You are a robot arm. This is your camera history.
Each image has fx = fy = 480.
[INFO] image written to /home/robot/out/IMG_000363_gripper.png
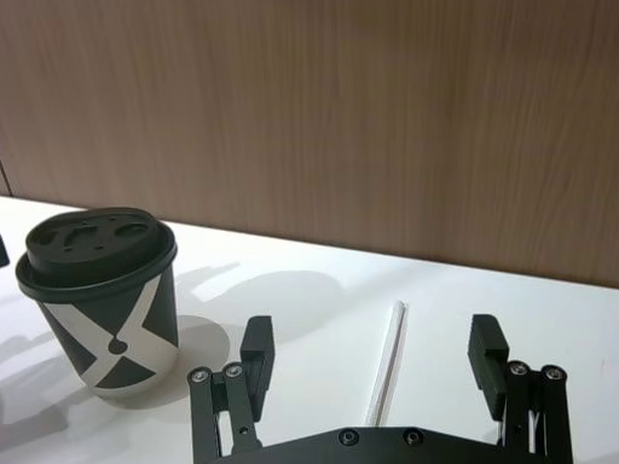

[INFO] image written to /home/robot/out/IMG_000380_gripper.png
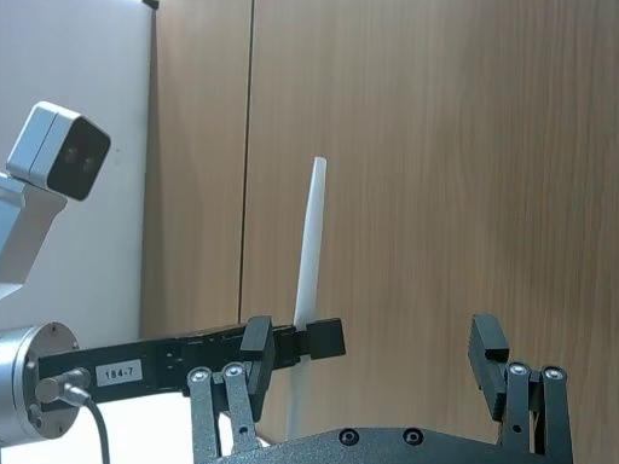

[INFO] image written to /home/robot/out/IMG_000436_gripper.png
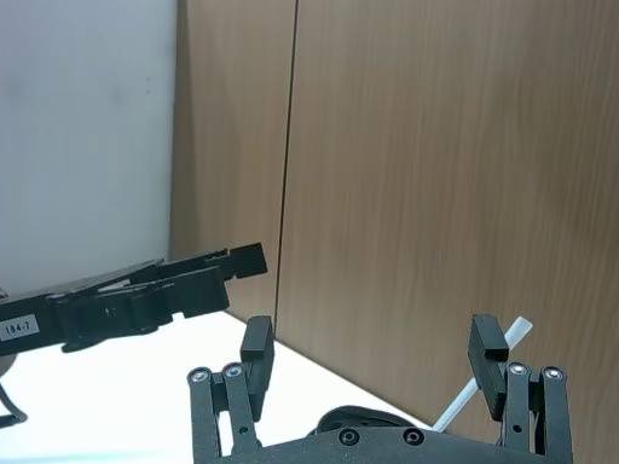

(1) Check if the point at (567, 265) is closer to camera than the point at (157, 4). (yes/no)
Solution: Yes.
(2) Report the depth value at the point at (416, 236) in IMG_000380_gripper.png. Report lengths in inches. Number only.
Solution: 16.0
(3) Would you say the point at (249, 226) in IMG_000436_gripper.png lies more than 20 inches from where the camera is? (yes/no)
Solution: Yes.
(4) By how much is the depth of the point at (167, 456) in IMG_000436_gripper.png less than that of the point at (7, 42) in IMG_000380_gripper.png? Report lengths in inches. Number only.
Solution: 12.3
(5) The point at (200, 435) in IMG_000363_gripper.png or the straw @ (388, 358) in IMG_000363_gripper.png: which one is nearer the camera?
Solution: point at (200, 435) in IMG_000363_gripper.png
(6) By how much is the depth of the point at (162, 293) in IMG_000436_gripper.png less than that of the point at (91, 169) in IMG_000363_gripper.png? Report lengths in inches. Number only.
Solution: 13.1
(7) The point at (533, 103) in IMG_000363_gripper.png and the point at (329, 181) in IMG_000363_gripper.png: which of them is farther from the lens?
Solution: point at (329, 181) in IMG_000363_gripper.png
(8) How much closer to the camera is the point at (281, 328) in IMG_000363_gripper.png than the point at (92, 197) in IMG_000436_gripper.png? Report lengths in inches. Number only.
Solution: 19.0
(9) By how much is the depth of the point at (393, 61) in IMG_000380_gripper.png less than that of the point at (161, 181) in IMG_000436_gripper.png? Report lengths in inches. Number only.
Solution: 19.4
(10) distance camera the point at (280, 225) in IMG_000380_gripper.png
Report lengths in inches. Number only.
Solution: 22.2
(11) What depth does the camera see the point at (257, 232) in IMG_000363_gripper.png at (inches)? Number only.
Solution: 20.0
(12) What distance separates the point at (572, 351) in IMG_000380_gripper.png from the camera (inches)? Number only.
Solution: 11.9
